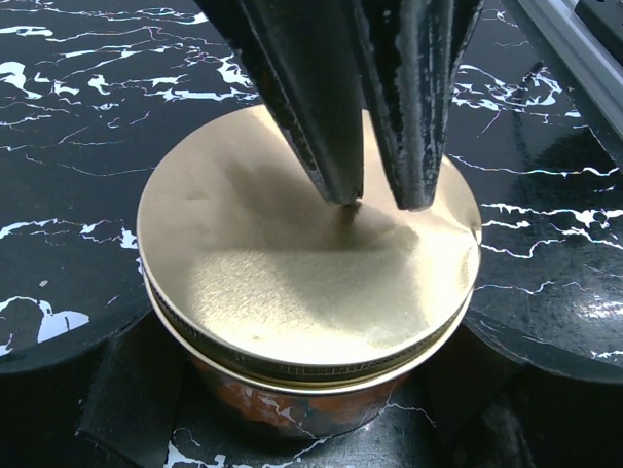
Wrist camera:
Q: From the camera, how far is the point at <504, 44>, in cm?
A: ~28.3 cm.
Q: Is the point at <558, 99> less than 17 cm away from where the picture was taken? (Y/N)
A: N.
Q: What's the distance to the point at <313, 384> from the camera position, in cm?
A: ~7.7 cm.
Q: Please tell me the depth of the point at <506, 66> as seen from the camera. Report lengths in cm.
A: ~26.5 cm.
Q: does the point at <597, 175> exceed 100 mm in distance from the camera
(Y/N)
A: Y.
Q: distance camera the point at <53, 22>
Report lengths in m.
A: ~0.281 m.
